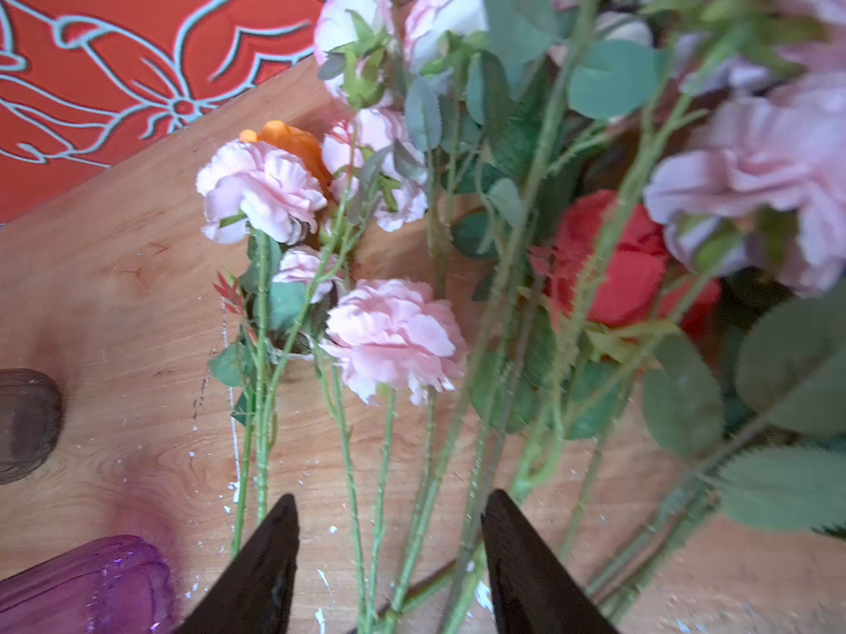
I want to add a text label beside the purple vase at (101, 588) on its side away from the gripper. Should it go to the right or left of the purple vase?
left
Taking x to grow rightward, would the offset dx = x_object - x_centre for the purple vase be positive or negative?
negative
